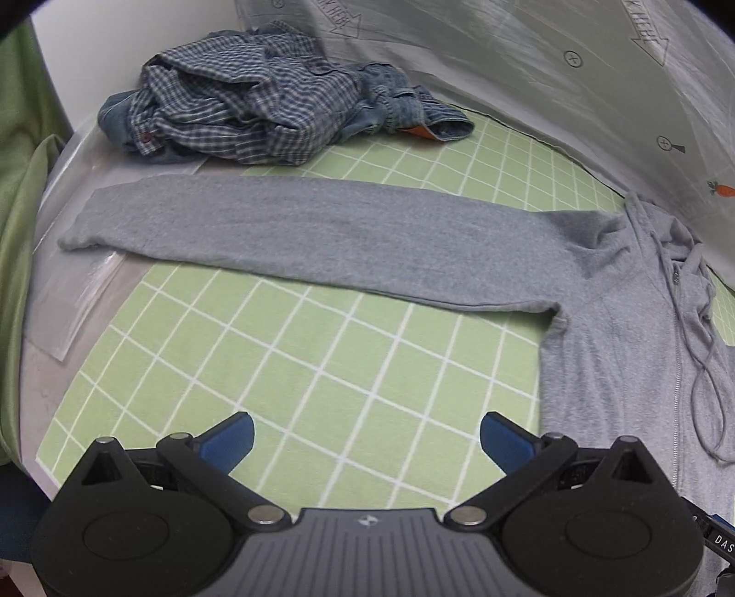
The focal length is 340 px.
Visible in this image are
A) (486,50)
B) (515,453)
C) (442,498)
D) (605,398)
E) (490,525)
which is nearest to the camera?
(490,525)

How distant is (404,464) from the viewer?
0.209 metres

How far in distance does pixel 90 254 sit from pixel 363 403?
0.302 meters

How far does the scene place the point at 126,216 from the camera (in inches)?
10.80

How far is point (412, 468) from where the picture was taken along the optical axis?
0.685 ft

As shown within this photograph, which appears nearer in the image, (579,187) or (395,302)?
(395,302)

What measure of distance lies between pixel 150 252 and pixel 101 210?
0.405ft

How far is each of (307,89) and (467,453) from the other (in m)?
0.368

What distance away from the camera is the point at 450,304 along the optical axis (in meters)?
0.266

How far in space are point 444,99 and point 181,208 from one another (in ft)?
1.435

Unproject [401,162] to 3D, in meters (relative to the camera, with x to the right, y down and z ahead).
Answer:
(0.038, -0.196, 0.353)

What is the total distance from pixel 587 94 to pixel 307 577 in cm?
60.8

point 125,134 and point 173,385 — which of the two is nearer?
point 173,385

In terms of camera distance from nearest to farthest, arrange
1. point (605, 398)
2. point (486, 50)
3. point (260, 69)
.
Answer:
1. point (605, 398)
2. point (260, 69)
3. point (486, 50)

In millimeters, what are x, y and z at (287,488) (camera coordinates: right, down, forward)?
(-49, 94, 194)

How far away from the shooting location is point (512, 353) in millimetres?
256

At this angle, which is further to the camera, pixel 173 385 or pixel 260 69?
pixel 260 69

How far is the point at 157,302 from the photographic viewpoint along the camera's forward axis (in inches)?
9.51

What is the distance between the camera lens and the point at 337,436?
213mm

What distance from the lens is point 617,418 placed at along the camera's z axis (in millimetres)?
230

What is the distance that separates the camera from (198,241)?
0.271 m

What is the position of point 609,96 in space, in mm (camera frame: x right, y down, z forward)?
(359, -356, 320)

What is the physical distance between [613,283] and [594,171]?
28.4 cm
